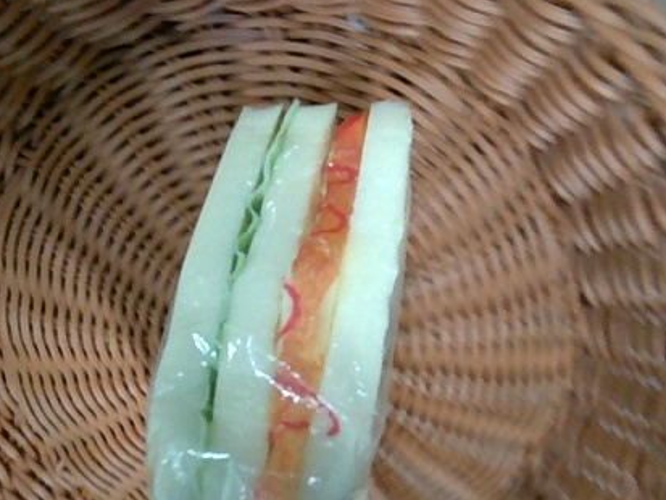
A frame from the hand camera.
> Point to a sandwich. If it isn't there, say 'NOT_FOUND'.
column 289, row 378
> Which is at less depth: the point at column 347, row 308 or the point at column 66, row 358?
the point at column 347, row 308
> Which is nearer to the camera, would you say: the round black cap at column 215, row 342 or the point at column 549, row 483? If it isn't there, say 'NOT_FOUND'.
NOT_FOUND
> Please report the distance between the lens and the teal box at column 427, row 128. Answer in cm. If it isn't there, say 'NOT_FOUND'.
NOT_FOUND
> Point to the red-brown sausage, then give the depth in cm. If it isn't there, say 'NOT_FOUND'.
NOT_FOUND
